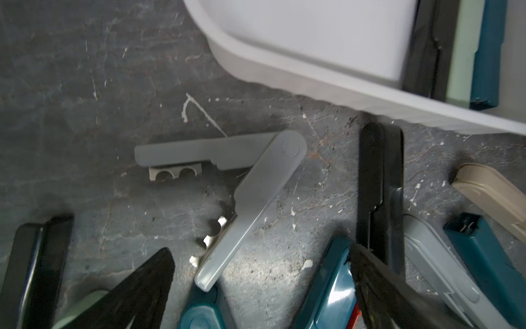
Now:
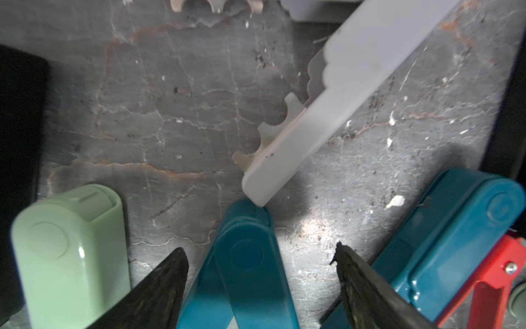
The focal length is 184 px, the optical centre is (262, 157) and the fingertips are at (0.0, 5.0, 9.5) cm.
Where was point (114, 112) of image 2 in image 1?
[113, 239]
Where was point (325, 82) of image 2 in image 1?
[236, 213]
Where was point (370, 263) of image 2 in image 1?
[298, 312]
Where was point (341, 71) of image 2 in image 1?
[244, 206]
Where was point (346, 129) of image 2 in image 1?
[265, 223]
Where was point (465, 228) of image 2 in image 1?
[339, 281]
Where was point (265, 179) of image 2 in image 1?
[209, 273]
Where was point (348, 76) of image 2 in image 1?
[248, 208]
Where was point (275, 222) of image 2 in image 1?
[225, 295]
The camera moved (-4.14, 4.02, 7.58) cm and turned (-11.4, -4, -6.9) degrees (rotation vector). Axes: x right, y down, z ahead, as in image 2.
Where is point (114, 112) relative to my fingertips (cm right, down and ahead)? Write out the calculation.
In image 1: (113, 239)
Lens distortion: small, but non-square pixels can throw off triangulation
Depth ≈ 9.9 cm
Right of the camera = (x - centre x) · depth / focal length = (114 - 262) · 9.9 / 184 = -8.0 cm
Down from the camera = (y - centre y) · depth / focal length = (112 - 157) · 9.9 / 184 = -2.4 cm
Offset = (right, down, depth) - fingertips = (-8.0, -2.4, 9.9) - (0.0, 5.0, 9.5) = (-8.0, -7.4, 0.4) cm
Is that point where the fingertips would close? no
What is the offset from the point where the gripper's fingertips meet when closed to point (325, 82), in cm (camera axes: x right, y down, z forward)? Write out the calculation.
In image 1: (236, 213)
Lens distortion: small, but non-square pixels can throw off triangulation
Depth ≈ 8.2 cm
Right of the camera ≈ 2.8 cm
Down from the camera ≈ -3.1 cm
Offset = (right, down, depth) - fingertips = (2.8, -3.1, 8.2) - (0.0, 5.0, 9.5) = (2.8, -8.1, -1.3) cm
Is that point where the fingertips would close? no
